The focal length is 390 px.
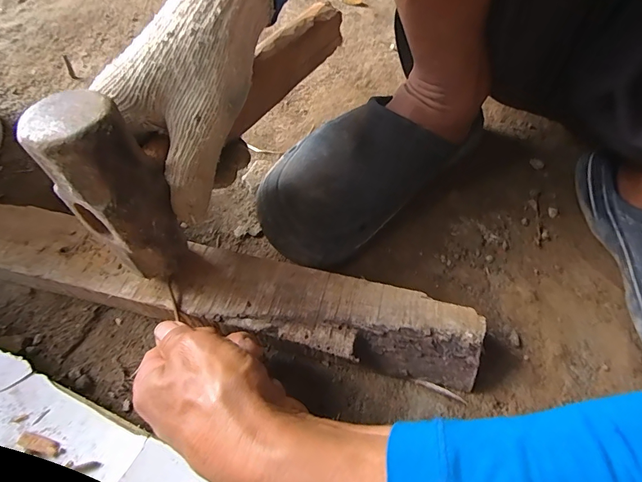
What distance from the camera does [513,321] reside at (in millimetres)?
309

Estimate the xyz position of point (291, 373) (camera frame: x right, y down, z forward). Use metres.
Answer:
(-0.021, 0.096, 0.284)

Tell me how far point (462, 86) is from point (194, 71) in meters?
0.21

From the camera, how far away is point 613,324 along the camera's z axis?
31.8cm

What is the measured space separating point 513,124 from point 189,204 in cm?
39.2

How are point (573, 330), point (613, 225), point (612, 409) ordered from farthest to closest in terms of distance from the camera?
1. point (613, 225)
2. point (573, 330)
3. point (612, 409)

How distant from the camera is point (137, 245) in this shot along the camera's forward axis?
23.2cm

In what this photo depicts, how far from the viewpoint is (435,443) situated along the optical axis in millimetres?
156

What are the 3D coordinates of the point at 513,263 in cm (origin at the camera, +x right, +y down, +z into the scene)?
(17.2, 2.0, 34.7)

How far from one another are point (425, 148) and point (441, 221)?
0.232ft

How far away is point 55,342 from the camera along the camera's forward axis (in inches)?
11.61

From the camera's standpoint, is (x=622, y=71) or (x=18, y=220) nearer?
(x=622, y=71)

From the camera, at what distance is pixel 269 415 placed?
17.5cm

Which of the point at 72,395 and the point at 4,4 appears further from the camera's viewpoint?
the point at 4,4

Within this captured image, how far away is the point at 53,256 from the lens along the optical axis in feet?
0.97

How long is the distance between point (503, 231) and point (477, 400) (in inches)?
6.65

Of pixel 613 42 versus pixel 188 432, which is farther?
pixel 613 42

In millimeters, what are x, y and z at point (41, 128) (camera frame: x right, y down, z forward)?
(-126, -51, 180)

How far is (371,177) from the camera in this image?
1.063 ft

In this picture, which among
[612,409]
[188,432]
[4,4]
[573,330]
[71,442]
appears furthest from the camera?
[4,4]

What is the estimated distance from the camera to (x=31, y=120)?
18.3 centimetres

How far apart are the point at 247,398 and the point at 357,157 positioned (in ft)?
0.71

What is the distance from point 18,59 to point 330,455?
58.3 cm
